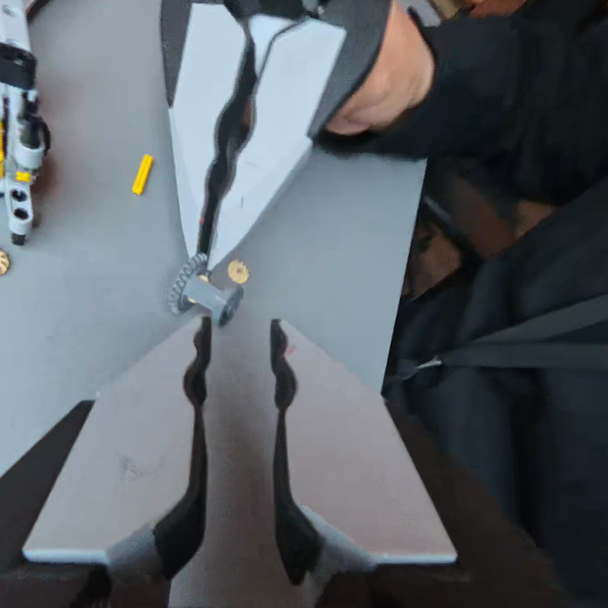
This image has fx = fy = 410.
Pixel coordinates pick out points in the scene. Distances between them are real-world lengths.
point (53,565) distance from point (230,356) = 149 mm.
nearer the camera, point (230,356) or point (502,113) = Point (230,356).
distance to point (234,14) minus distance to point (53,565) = 135 mm.
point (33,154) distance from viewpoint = 118 mm.
